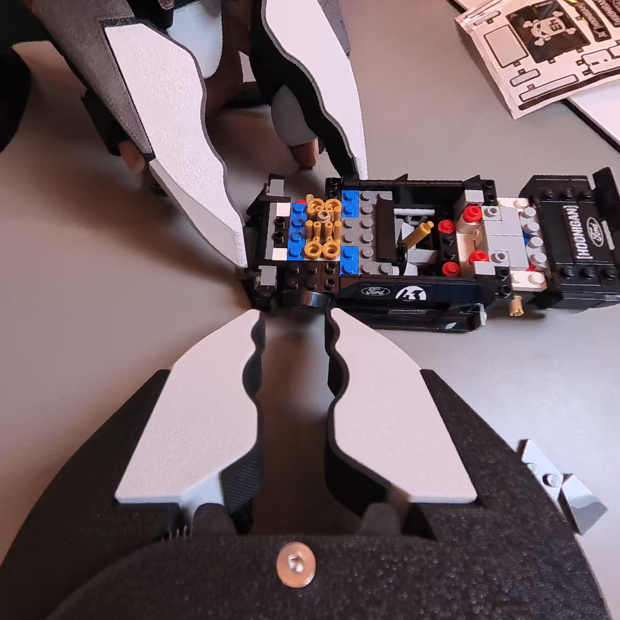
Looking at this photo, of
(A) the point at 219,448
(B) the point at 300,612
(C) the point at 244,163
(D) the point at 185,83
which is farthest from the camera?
(C) the point at 244,163

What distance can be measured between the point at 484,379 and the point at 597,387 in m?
0.05

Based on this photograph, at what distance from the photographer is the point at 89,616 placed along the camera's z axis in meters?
0.04

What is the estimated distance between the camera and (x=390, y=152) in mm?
210

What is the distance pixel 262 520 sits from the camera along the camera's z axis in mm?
126

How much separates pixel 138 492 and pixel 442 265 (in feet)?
0.48

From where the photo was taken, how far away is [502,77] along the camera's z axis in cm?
23.0

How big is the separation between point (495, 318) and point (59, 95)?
31.3 centimetres

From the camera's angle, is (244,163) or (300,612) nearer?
(300,612)

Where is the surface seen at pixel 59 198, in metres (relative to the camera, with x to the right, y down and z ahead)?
(-0.150, -0.066, 0.195)

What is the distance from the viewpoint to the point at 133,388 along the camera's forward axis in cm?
14.8

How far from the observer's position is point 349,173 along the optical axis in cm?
16.9

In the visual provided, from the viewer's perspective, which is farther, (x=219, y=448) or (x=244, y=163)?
(x=244, y=163)

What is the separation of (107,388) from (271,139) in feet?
0.57

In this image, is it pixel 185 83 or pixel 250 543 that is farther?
pixel 185 83

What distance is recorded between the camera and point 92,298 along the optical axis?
0.17m

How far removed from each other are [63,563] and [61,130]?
0.26 metres

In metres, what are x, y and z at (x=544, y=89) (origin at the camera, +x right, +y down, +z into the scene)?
(0.142, -0.133, 0.220)

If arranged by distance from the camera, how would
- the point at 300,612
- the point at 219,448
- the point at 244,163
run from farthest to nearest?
the point at 244,163
the point at 219,448
the point at 300,612

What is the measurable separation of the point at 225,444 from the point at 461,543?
48 mm

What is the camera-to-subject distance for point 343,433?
2.90 inches

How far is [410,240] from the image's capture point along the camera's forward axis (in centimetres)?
16.0

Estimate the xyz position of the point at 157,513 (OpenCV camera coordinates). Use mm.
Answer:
(-28, 37, 56)
